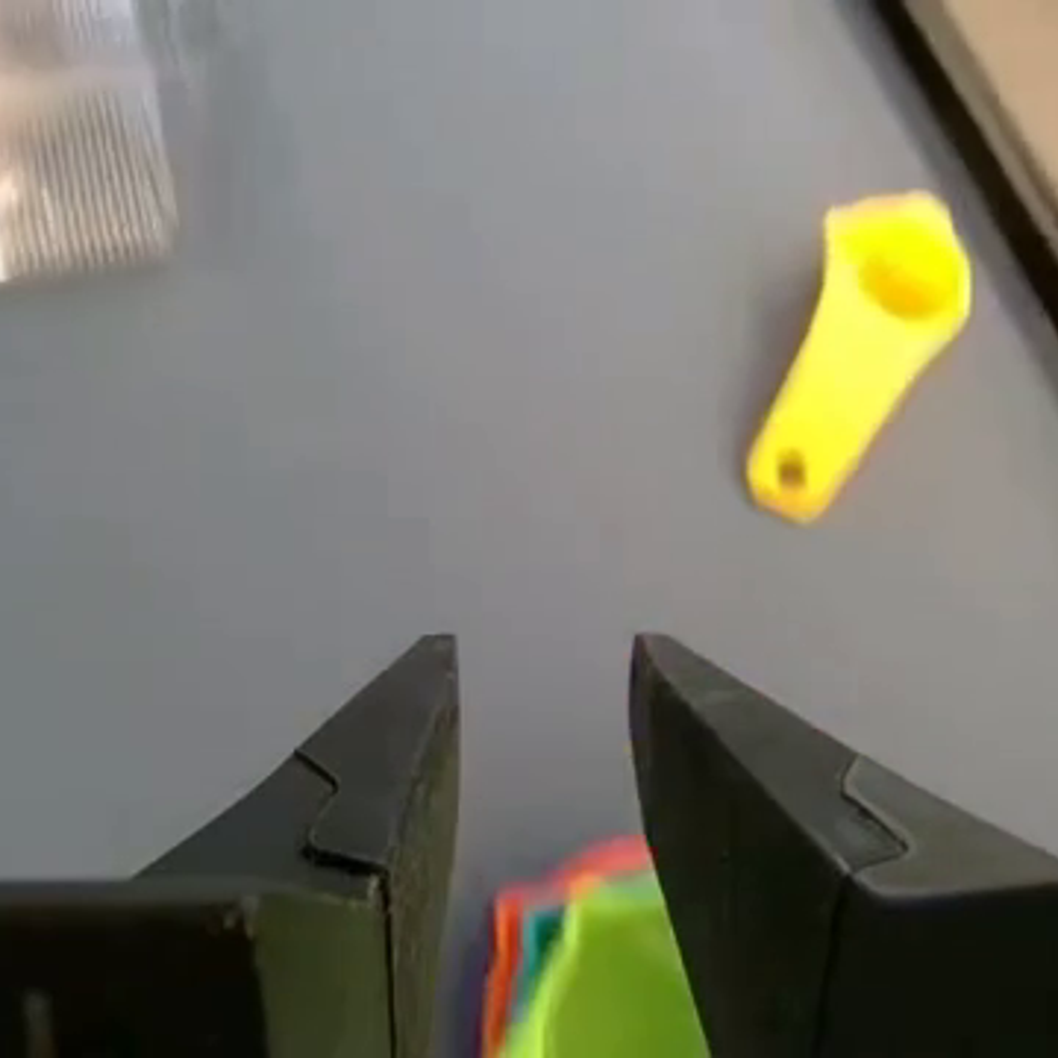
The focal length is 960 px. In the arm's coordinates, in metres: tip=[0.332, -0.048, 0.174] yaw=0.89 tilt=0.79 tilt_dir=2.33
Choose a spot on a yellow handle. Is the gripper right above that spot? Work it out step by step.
Yellow handle: pixel (897, 268)
Going straight down, the gripper lands at: (436, 845)
Gap right in the image ≈ 0.160 m
Gap up in the image ≈ 0.199 m
Image right, in the arm's axes = (cos(yaw), sin(yaw)) = (cos(0.89), sin(0.89)) = (0.629, 0.777)
Image up, in the arm's axes = (-sin(yaw), cos(yaw)) = (-0.777, 0.629)
Move = gap right × image right + gap up × image up = 0.160 × (0.629, 0.777) + 0.199 × (-0.777, 0.629) = (-0.054, 0.249) m
Goal = tip + move = (0.332, -0.048) + (-0.054, 0.249) = (0.278, 0.201) m
Distance to move = √((-0.054)² + 0.249²) = 0.255 m
Lined up (within 0.02 m)? 0.255 ≥ 0.02, so no
